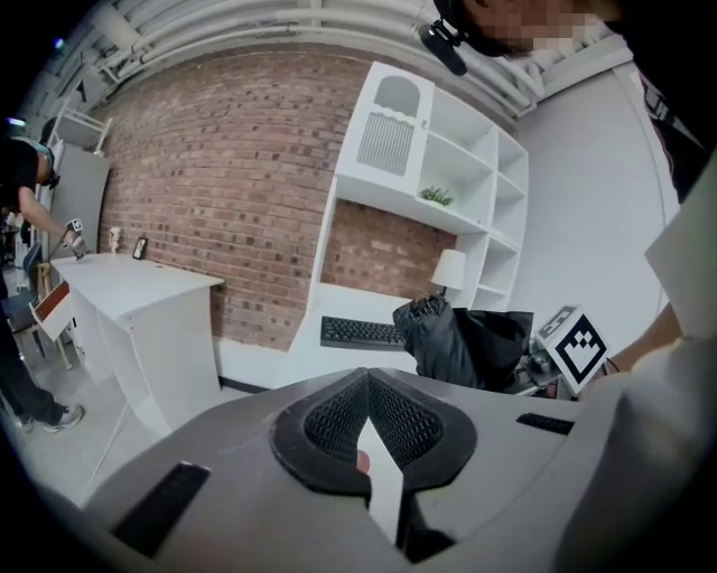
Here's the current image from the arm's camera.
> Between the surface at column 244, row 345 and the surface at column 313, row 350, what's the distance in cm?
78.2
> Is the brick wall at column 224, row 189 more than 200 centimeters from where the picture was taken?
No
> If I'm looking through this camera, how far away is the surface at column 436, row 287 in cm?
100.6
